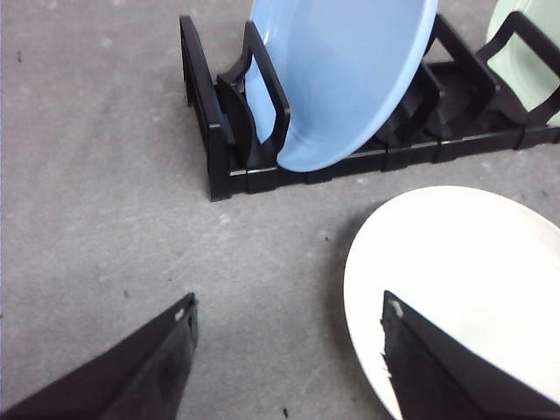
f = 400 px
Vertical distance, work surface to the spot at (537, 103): 0.03 m
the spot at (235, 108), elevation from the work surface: 0.02 m
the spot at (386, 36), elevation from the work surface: 0.13 m
